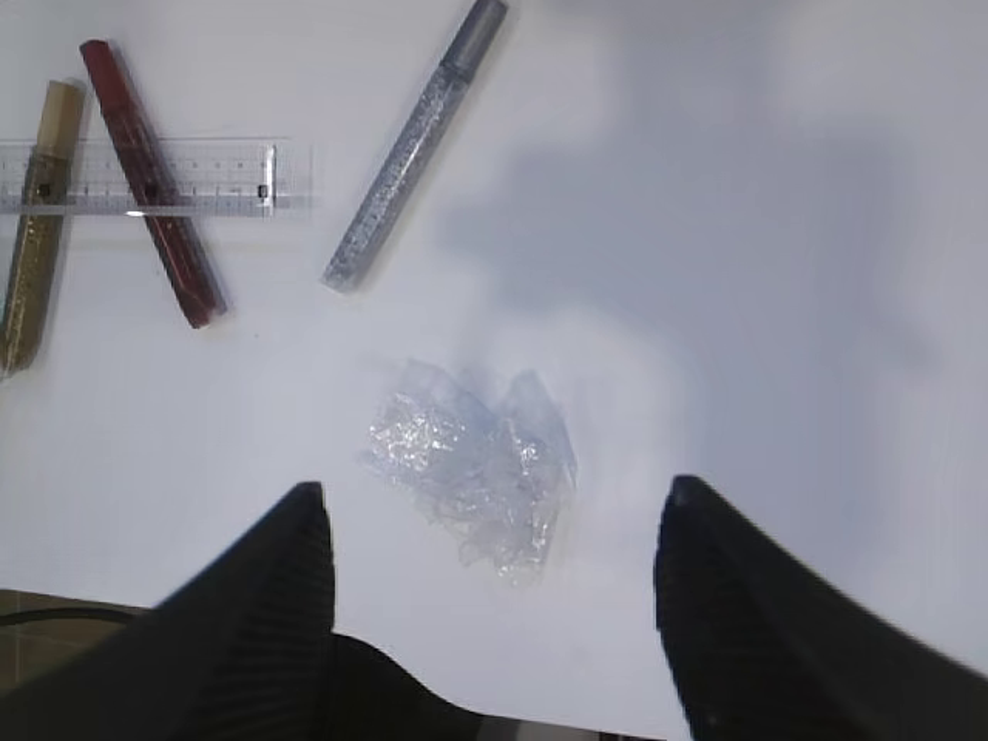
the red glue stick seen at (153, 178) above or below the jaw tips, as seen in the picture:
above
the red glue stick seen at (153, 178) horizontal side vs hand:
left
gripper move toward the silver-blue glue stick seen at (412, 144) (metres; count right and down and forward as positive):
(-0.03, -0.02, 0.20)
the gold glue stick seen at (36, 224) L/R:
left
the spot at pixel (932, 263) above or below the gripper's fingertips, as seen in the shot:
above
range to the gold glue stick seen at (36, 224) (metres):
0.33
